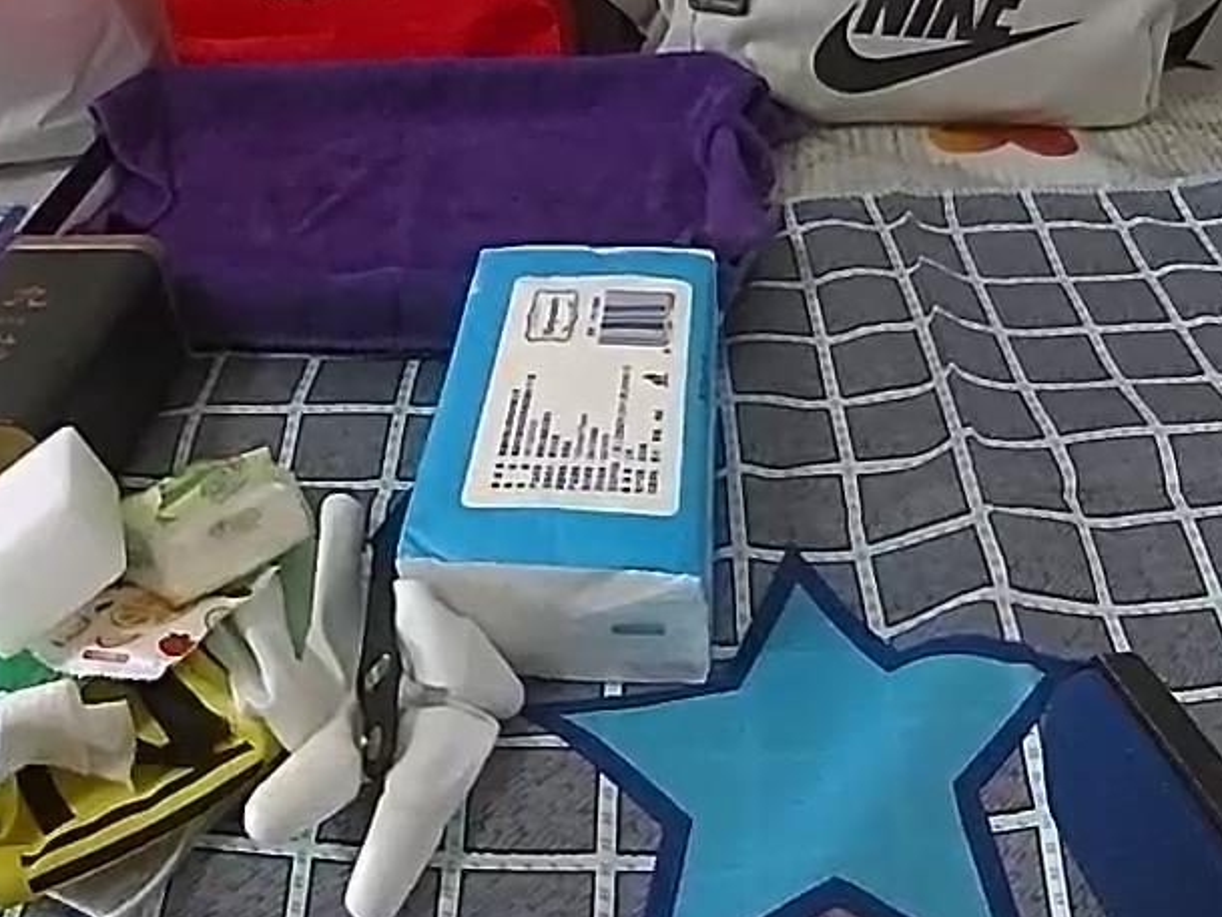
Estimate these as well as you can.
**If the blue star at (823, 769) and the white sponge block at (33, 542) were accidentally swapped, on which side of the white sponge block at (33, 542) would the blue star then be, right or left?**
Left

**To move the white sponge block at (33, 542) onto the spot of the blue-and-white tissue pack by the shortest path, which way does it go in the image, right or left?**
Right

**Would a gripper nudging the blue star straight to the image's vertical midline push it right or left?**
Left

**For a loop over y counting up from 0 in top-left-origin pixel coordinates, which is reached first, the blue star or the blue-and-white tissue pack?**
The blue-and-white tissue pack

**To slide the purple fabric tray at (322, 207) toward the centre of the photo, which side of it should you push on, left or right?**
Left

